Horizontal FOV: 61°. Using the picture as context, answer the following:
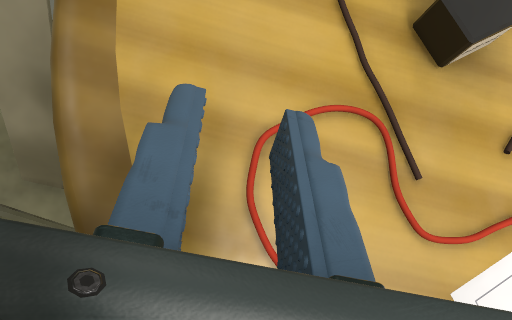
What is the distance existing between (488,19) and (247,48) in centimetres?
14.6

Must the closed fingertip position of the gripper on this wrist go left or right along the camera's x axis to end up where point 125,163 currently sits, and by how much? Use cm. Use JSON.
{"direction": "left", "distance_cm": 6.1}

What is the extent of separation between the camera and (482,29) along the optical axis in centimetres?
26.0

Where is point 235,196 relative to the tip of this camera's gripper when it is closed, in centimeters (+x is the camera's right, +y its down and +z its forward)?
(-0.5, 3.2, 8.1)

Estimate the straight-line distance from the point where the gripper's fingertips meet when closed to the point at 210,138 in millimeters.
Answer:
89

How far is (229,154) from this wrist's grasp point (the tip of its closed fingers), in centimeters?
8.8

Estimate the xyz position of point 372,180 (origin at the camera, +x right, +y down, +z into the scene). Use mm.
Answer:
(68, 12, 254)

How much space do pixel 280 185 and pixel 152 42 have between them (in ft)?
0.500

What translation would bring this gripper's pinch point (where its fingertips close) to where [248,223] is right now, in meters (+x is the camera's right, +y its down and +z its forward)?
(0.002, 0.046, 0.079)

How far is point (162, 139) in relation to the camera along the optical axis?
0.111m

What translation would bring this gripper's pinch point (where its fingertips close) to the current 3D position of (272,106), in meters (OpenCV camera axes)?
(0.015, -0.018, 0.101)

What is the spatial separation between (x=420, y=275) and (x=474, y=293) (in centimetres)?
3.4

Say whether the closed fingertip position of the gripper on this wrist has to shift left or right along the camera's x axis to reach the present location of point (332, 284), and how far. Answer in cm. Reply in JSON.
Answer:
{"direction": "right", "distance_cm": 1.8}

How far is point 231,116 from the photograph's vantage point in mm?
246

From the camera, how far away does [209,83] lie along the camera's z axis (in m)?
0.248

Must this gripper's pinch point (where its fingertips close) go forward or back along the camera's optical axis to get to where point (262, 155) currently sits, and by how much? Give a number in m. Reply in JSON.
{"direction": "forward", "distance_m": 0.091}

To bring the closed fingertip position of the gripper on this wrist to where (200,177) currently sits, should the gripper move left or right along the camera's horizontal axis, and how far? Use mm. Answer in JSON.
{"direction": "left", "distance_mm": 24}

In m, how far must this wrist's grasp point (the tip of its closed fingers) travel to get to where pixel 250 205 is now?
0.086

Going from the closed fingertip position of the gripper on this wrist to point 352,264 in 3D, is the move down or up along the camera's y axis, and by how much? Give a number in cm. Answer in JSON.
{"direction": "down", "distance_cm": 3.5}

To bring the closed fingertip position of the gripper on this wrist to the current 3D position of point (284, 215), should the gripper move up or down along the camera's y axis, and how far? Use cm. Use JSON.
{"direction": "down", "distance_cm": 2.8}
